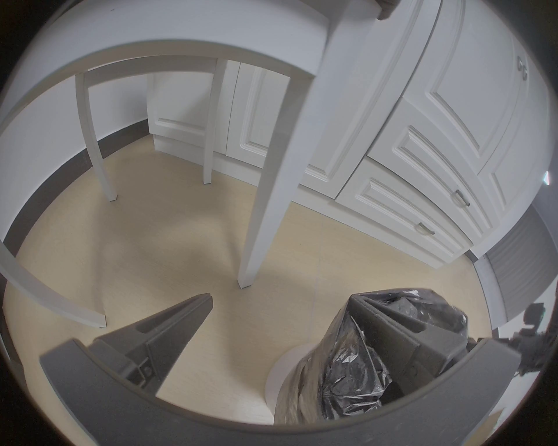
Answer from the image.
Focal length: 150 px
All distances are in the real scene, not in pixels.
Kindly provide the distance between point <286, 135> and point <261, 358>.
Around 34.6 cm.
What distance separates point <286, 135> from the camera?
Around 9.0 cm.
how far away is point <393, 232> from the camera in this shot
Around 51.9 cm.
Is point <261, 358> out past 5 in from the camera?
Yes.
